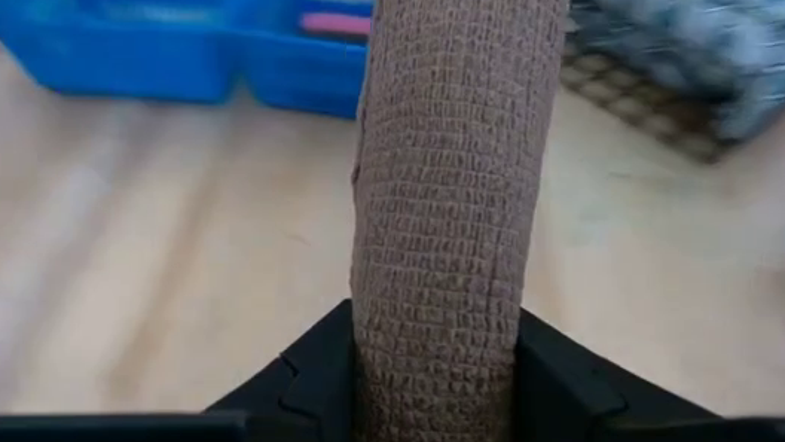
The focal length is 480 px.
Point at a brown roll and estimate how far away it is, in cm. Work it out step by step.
Location: (467, 36)
Edge pixels: (356, 210), (528, 233)
Size in the image = √((528 − 356)² + (233 − 210)²) = 174 px
Actual size ≈ 2.9 cm
Distance from the camera = focal length × actual size / size in the image = 480 × 2.9 / 174 = 8.0 cm
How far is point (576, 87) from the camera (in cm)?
35.1
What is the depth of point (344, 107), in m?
0.309
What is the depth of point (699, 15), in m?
0.283
